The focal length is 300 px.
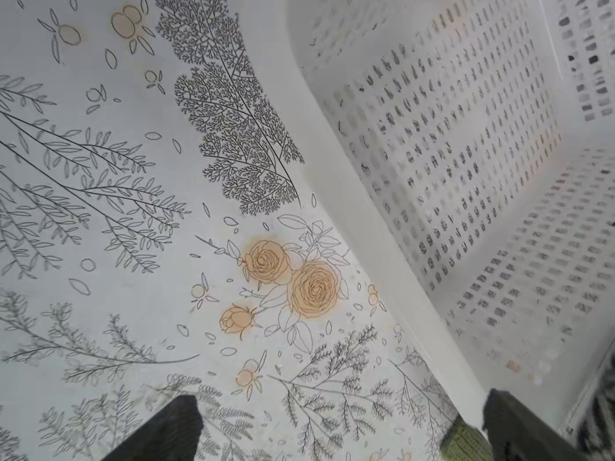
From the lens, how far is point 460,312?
240 millimetres

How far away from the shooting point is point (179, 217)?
7.25 inches

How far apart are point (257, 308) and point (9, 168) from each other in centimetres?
14.1

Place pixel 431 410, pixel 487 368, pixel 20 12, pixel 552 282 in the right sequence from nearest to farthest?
pixel 20 12, pixel 487 368, pixel 552 282, pixel 431 410

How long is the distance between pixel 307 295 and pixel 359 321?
5.0 centimetres

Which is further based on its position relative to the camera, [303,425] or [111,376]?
[303,425]

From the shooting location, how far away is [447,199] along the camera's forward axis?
25.5cm

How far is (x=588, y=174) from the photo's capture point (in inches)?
10.96

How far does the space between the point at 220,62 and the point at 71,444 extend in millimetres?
217

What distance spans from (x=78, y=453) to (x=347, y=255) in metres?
0.191

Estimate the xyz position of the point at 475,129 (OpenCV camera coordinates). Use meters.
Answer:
(0.154, -0.087, 0.260)

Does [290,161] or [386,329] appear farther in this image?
[386,329]

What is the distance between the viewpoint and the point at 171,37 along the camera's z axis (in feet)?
0.574

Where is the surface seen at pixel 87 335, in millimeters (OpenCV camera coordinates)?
(-118, 54, 173)

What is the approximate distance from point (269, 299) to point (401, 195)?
5.06 inches

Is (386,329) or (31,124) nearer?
(31,124)

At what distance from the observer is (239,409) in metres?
0.206

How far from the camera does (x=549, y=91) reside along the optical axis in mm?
291

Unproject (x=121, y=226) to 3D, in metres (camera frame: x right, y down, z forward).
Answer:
(-0.101, -0.002, 0.175)

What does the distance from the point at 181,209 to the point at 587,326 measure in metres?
0.276

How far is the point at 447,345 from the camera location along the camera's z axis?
128 millimetres

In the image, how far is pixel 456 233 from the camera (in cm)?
26.1

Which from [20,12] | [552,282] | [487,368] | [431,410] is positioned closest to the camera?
[20,12]
